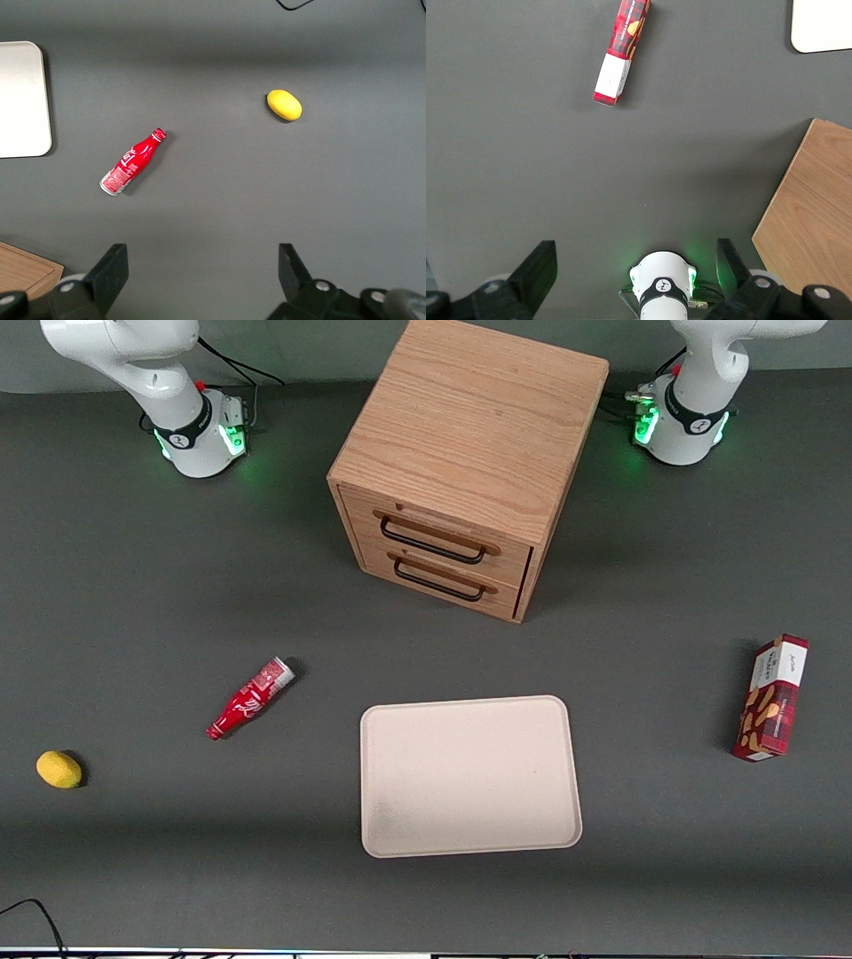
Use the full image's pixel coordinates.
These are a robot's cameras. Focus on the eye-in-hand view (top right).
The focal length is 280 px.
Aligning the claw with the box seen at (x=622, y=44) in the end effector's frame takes 43 millimetres to the left and 189 millimetres up.
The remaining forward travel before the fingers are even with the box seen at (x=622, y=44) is 364 millimetres.
